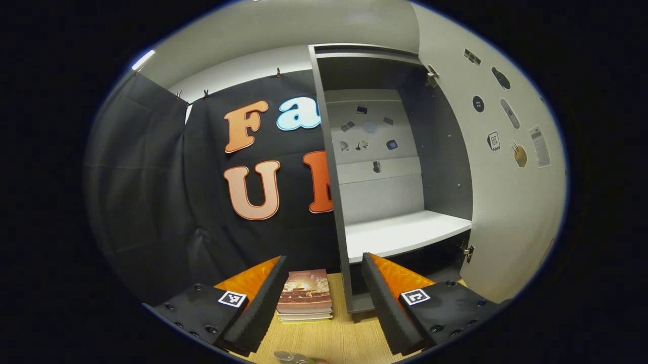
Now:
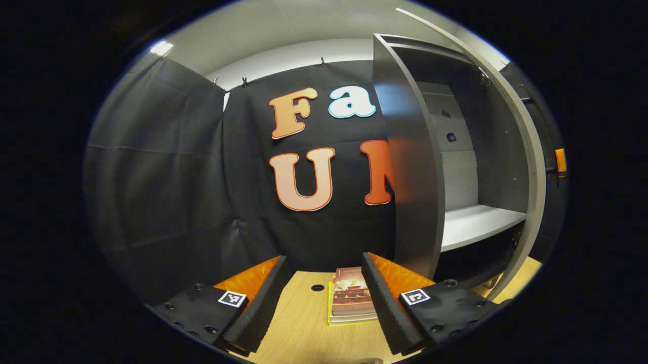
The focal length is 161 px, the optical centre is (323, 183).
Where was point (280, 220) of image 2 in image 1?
[237, 228]
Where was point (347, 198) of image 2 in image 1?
[292, 207]
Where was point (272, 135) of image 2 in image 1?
[225, 149]
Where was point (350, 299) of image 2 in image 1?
[293, 299]
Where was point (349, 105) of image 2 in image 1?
[296, 117]
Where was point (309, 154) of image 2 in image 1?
[257, 167]
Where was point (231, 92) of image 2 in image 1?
[193, 104]
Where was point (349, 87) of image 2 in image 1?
[298, 98]
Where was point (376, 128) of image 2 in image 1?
[319, 139]
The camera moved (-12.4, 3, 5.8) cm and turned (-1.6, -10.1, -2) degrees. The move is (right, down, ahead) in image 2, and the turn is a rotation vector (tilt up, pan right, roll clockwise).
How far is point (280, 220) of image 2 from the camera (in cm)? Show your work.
Same point in image 1: (237, 228)
Lens distortion: too large to triangulate
Estimated depth ≈ 80.3 cm
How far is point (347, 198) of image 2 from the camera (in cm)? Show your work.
Same point in image 1: (292, 207)
Lens distortion: small
Without the rotation = (292, 207) rotated by (1.6, 10.1, 2) degrees = (320, 201)
Disparity in x = 320 - 347 = -27 px
Pixels from centre = 320 - 323 = -3 px
Depth = (focal length × move right - pixels from centre × move ahead) / disparity = (161 × (-12.4) - (-3) × 5.8) / (-27) = (-1996.4 - (-17.4)) / (-27) = -1979 / (-27) = 73.3 cm
